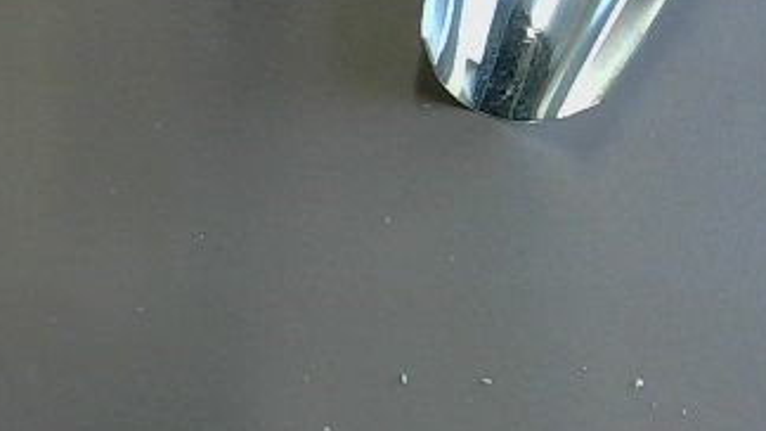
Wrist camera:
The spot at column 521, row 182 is 0.000 m above the table.
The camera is 0.389 m above the table.
